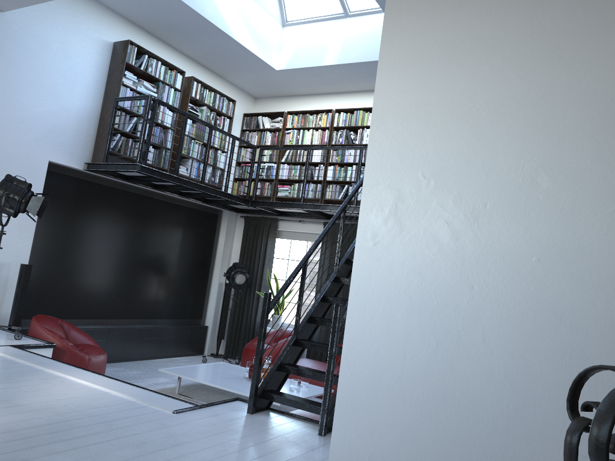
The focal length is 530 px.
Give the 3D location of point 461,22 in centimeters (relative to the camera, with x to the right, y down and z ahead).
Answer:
(84, -102, 291)

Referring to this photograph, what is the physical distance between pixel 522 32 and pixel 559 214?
3.16ft

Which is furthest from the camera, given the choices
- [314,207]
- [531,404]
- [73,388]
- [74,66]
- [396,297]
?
[314,207]

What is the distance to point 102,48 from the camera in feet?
22.1

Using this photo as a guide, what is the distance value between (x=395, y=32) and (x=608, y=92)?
1.19 m

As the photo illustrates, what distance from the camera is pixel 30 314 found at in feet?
20.4

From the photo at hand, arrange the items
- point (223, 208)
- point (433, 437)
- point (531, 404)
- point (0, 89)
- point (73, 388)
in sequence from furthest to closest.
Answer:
1. point (223, 208)
2. point (0, 89)
3. point (73, 388)
4. point (433, 437)
5. point (531, 404)

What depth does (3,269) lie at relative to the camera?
580cm

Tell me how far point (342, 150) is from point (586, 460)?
626 cm

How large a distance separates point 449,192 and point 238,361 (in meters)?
6.33

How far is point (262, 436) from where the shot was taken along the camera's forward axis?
320 centimetres

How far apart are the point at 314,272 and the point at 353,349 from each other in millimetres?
5625

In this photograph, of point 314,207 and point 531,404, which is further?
point 314,207

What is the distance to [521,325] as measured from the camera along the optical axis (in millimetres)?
2491

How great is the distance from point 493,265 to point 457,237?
0.75ft

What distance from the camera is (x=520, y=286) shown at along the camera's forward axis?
2.53 m

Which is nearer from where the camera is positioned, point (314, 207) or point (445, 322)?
point (445, 322)

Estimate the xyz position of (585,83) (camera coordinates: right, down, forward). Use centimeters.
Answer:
(133, -60, 254)

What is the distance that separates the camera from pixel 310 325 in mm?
4301

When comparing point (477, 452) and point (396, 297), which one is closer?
point (477, 452)

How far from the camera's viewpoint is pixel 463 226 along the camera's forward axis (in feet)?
8.88

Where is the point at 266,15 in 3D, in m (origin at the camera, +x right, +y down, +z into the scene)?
(-0.60, -2.84, 7.79)

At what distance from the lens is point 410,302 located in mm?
2774
